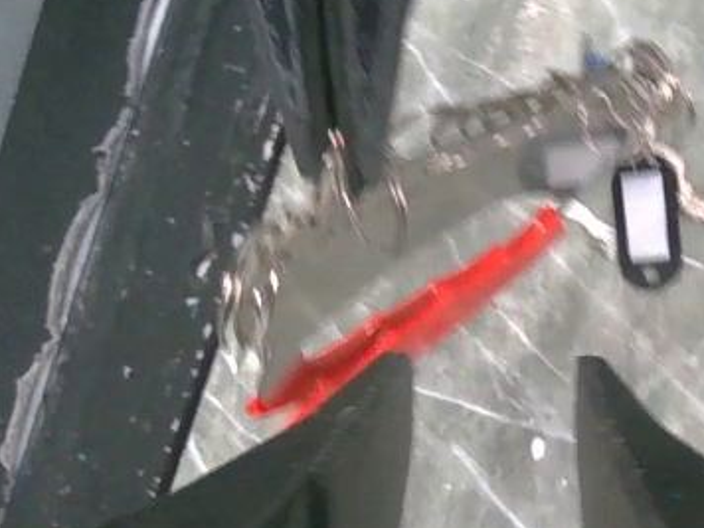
Tell me whether the point at (256, 461) is closer to the camera than the point at (129, 323). Write 1 for yes and 0 for no.
Answer: 1
Tell me whether the point at (608, 491) is closer to the camera than the point at (48, 135). Write 1 for yes and 0 for no.
Answer: 1
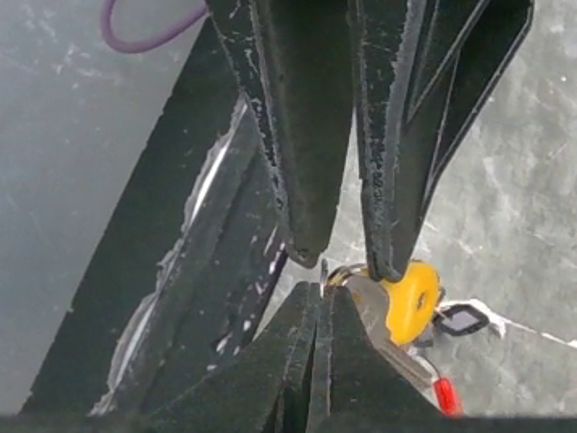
Tell me whether the point at (146, 296) is closer to the camera than the point at (277, 105). Write 1 for yes and 0 for no.
Answer: 0
Tell me whether the point at (566, 401) is closer to the camera than the point at (173, 299). Write 1 for yes and 0 for no.
Answer: 1
